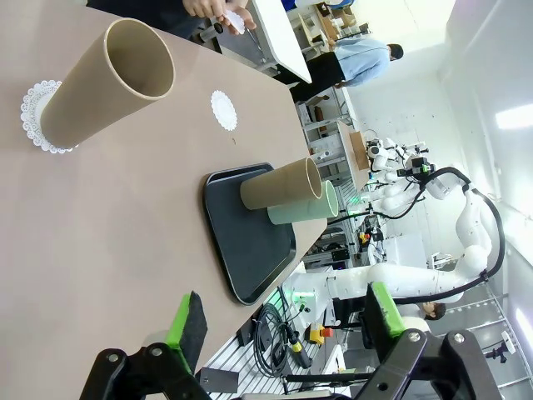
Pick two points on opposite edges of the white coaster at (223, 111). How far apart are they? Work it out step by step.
Actual size ≈ 10.1 cm
Edges: (215, 91), (232, 131)
Size in the image = √((232 - 215)² + (131 - 91)²) = 43 px
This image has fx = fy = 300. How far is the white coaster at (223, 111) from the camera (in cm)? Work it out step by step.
Depth = focal length · actual size / size in the image = 300 · 10.1 / 43 = 70.5 cm
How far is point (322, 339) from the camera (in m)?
1.136
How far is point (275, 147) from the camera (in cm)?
87.8
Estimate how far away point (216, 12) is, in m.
0.553
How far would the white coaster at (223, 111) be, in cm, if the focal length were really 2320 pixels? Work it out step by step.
Depth = focal length · actual size / size in the image = 2320 · 10.1 / 43 = 544.9 cm
